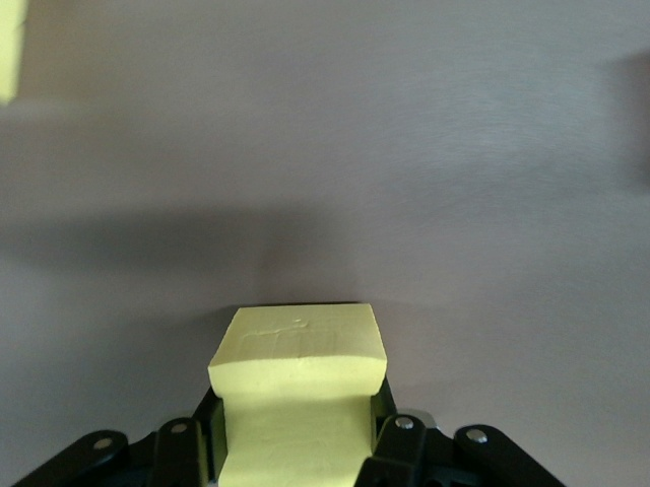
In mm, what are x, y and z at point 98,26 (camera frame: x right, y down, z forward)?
(-106, -101, 179)

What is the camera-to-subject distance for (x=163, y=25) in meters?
0.179

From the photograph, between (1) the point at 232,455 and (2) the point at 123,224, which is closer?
(1) the point at 232,455

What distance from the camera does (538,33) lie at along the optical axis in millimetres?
174

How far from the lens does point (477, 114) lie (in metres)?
0.180

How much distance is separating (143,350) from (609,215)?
0.241 meters

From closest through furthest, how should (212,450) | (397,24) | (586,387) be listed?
(212,450)
(397,24)
(586,387)

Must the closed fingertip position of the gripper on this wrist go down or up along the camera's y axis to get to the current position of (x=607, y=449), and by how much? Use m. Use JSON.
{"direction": "down", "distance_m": 0.048}

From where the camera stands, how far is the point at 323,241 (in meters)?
0.189

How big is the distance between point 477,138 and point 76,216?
7.79 inches

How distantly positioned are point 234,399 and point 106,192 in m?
0.124

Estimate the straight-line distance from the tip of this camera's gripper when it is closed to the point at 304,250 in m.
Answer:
0.063

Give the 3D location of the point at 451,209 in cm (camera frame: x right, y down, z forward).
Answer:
(5.9, -1.7, 18.7)

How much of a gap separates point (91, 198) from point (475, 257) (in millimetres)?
190

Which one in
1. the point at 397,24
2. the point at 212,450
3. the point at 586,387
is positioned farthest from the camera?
the point at 586,387

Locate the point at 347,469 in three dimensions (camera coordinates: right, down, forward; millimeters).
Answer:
(7, 77, 134)

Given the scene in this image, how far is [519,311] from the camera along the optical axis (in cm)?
19.4

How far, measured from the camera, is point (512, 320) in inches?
7.67

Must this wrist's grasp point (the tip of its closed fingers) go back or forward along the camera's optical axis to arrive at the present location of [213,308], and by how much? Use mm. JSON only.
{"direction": "forward", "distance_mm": 33}

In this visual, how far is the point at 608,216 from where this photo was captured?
185 mm

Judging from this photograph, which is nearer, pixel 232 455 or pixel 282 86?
pixel 232 455

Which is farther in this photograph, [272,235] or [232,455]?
[272,235]

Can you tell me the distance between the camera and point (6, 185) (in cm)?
19.2

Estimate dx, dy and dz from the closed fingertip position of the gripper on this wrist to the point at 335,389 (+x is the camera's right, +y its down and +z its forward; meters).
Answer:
(0.014, -0.011, -0.030)

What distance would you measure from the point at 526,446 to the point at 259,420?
15.4 cm

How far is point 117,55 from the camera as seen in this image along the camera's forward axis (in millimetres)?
181
